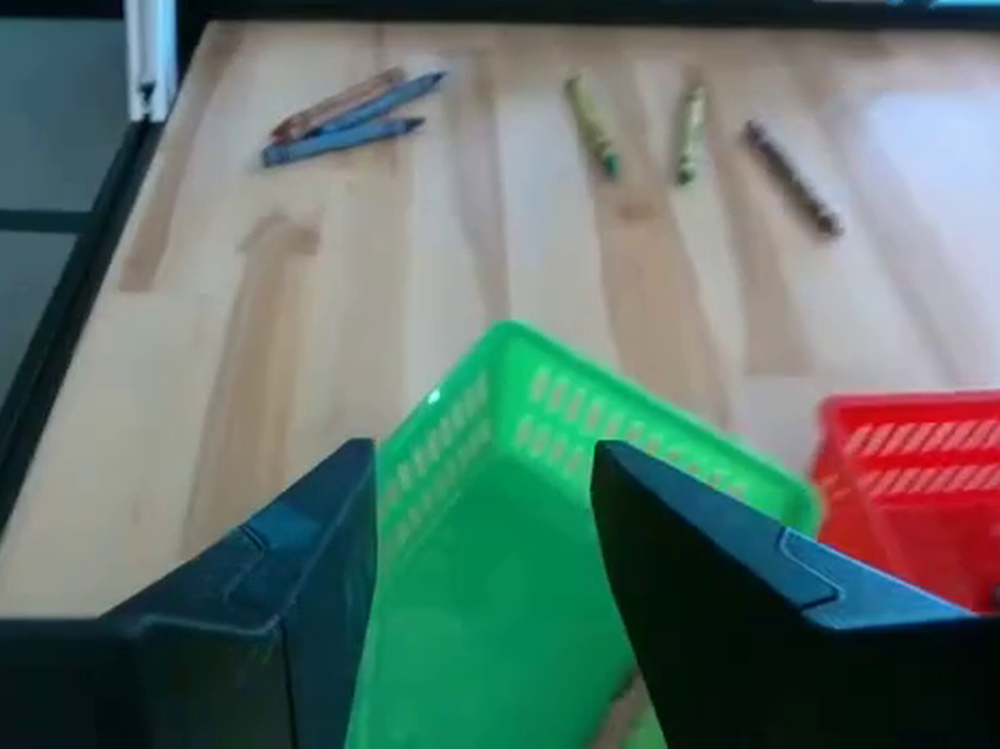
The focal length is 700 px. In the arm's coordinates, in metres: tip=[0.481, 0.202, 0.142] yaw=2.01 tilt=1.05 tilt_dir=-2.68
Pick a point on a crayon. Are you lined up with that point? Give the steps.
Crayon: pixel (333, 140)
Going straight down, the gripper lands at: (483, 704)
Error right in the image ≈ -0.070 m
Error up in the image ≈ 0.275 m
Image right, in the arm's axes = (cos(yaw), sin(yaw)) = (cos(2.01), sin(2.01)) = (-0.425, 0.905)
Image up, in the arm's axes = (-sin(yaw), cos(yaw)) = (-0.905, -0.425)
Move = error right · image right + error up · image up = -0.070 · (-0.425, 0.905) + 0.275 · (-0.905, -0.425) = (-0.219, -0.180) m
Target = tip + move = (0.481, 0.202) + (-0.219, -0.180) = (0.262, 0.022) m
Distance to move = √((-0.219)² + (-0.180)²) = 0.283 m
Lined up (within 0.02 m)? 0.283 ≥ 0.02, so no
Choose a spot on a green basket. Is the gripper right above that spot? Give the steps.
Green basket: pixel (494, 666)
Going straight down, the gripper lands at: (483, 704)
Error right in the image ≈ 0.004 m
Error up in the image ≈ 0.011 m
Image right, in the arm's axes = (cos(yaw), sin(yaw)) = (cos(2.01), sin(2.01)) = (-0.425, 0.905)
Image up, in the arm's axes = (-sin(yaw), cos(yaw)) = (-0.905, -0.425)
Move = error right · image right + error up · image up = 0.004 · (-0.425, 0.905) + 0.011 · (-0.905, -0.425) = (-0.012, -0.001) m
Target = tip + move = (0.481, 0.202) + (-0.012, -0.001) = (0.469, 0.201) m
Distance to move = √((-0.012)² + (-0.001)²) = 0.012 m
Lined up (within 0.02 m)? 0.012 < 0.02, so yes
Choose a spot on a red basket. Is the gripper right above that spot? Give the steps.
Red basket: pixel (971, 479)
Going straight down, the gripper lands at: (483, 704)
Error right in the image ≈ 0.175 m
Error up in the image ≈ 0.069 m
Image right, in the arm's axes = (cos(yaw), sin(yaw)) = (cos(2.01), sin(2.01)) = (-0.425, 0.905)
Image up, in the arm's axes = (-sin(yaw), cos(yaw)) = (-0.905, -0.425)
Move = error right · image right + error up · image up = 0.175 · (-0.425, 0.905) + 0.069 · (-0.905, -0.425) = (-0.137, 0.129) m
Target = tip + move = (0.481, 0.202) + (-0.137, 0.129) = (0.344, 0.331) m
Distance to move = √((-0.137)² + 0.129²) = 0.188 m
Lined up (within 0.02 m)? 0.188 ≥ 0.02, so no
